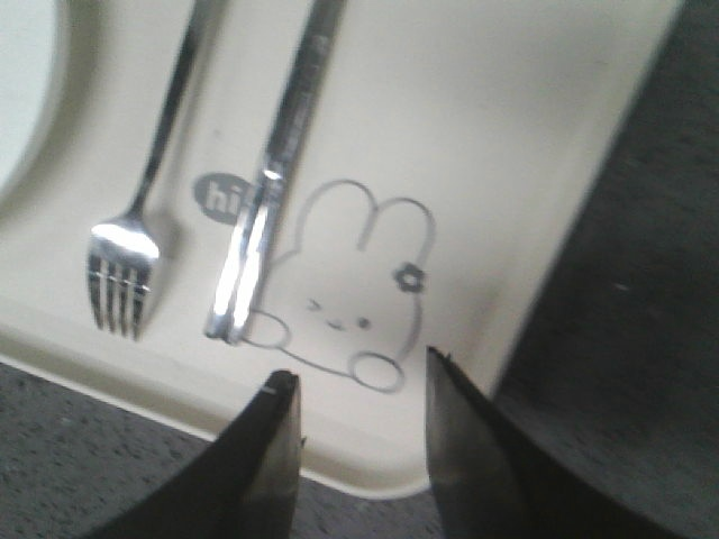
**Splitting the image down the middle and listing items per half, on which half's list, right or left, does the fork at (124, 255) appear?**
left

**To blur out the part of the white plate at (34, 39) for privacy, which half of the image should I blur, left or right?**
left

